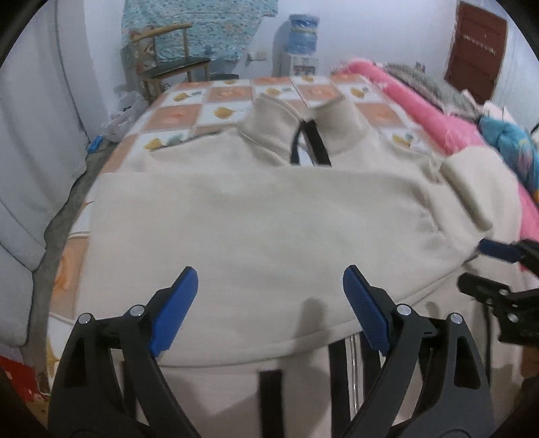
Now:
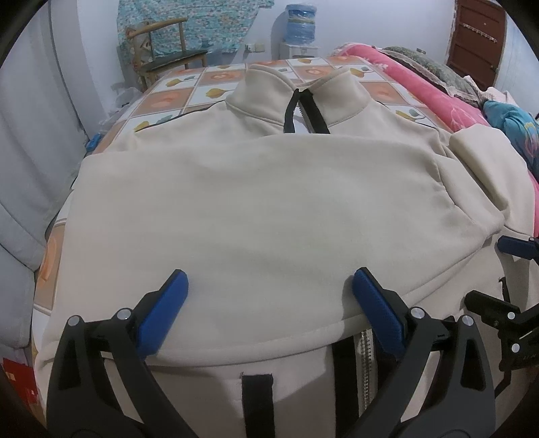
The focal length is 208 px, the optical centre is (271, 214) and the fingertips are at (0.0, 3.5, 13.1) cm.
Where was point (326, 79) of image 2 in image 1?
[329, 107]
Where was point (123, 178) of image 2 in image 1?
[143, 199]
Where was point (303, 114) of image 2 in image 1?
[306, 142]
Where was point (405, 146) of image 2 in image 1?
[396, 176]
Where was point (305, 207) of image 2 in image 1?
[307, 233]
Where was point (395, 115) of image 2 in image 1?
[392, 141]
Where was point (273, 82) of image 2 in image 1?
[281, 113]
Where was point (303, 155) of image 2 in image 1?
[306, 185]
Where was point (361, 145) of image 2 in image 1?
[357, 177]
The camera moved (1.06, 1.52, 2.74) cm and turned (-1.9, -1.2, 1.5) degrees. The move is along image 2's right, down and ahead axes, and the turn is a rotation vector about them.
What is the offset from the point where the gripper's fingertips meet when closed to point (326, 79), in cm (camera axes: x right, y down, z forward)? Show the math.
In image 1: (329, 107)
Lens distortion: too large to triangulate
Estimated depth ≈ 19.0 cm
Right of the camera ≈ 6.1 cm
Down from the camera ≈ -15.2 cm
Offset = (right, down, depth) - fingertips = (6.1, -15.2, 19.0) - (0.0, 3.5, 13.1) = (6.1, -18.7, 5.9) cm
Would the fingertips close on that exact spot? no
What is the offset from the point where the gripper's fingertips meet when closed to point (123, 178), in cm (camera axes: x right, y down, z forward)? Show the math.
In image 1: (143, 199)
Lens distortion: too large to triangulate
Estimated depth ≈ 14.8 cm
Right of the camera ≈ -13.2 cm
Down from the camera ≈ -3.3 cm
Offset = (right, down, depth) - fingertips = (-13.2, -3.3, 14.8) - (0.0, 3.5, 13.1) = (-13.2, -6.8, 1.7) cm
Would the fingertips close on that exact spot? no
